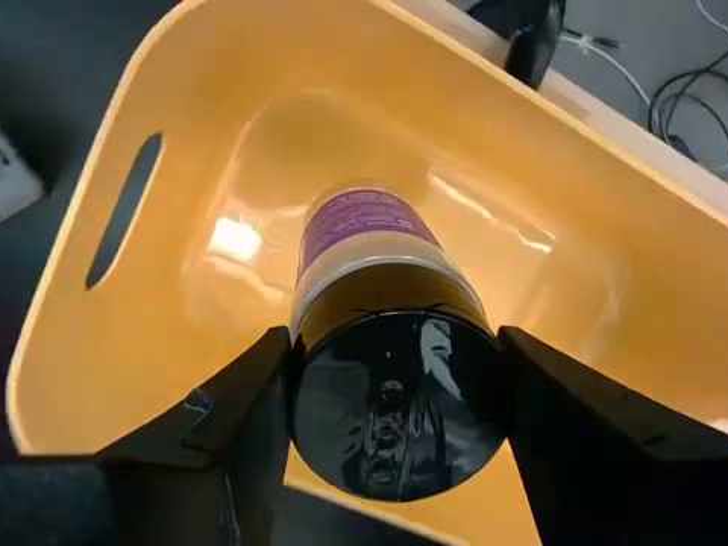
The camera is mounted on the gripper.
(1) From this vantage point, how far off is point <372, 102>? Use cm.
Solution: Close to 22.5 centimetres.
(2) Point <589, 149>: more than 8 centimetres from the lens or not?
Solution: yep
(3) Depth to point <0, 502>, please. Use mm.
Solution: Depth: 34 millimetres.
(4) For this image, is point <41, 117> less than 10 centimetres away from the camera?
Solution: nope
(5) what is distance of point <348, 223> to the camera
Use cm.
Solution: Approximately 13.7 centimetres.
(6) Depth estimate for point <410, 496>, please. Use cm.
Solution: It's roughly 10.0 centimetres from the lens.
